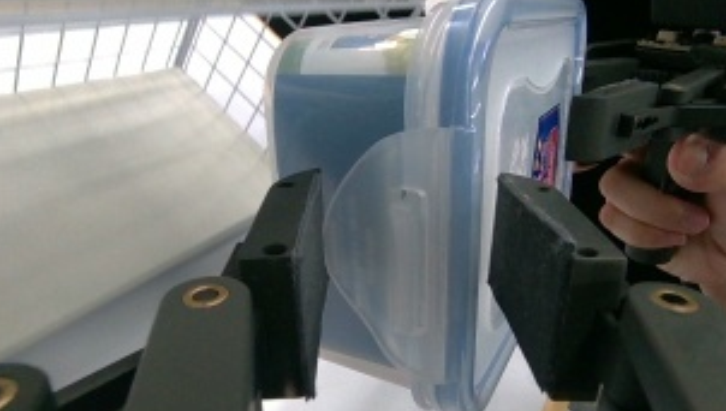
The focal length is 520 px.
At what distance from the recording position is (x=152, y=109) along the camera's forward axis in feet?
1.301

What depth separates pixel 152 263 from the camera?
30.7 cm

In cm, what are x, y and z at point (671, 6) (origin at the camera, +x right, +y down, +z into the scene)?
(14.1, -9.1, 23.7)

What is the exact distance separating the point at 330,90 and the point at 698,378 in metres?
0.102

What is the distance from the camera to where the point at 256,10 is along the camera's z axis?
0.676 feet

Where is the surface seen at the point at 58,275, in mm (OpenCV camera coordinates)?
(-159, 37, 273)

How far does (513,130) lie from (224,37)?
43.5 centimetres

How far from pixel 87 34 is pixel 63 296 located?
0.824 ft

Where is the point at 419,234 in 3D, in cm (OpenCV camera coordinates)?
(1.3, 0.7, 12.2)

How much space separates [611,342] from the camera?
0.251 feet

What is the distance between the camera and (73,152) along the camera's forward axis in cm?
33.1

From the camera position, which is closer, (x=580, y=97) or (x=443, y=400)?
(x=443, y=400)

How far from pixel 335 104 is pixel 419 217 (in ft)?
0.121

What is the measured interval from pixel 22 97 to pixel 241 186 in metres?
0.149

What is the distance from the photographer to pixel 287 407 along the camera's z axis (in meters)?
0.308

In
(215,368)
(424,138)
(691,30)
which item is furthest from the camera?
(691,30)

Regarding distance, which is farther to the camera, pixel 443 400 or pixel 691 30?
pixel 691 30

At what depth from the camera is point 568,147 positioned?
18.3 cm

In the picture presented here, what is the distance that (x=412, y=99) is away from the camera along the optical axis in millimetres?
115

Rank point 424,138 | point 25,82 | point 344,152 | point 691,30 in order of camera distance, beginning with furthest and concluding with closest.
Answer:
point 25,82, point 691,30, point 344,152, point 424,138

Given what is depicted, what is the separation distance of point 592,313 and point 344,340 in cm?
9.4

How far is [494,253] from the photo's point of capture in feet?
0.365

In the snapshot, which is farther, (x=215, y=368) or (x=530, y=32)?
(x=530, y=32)
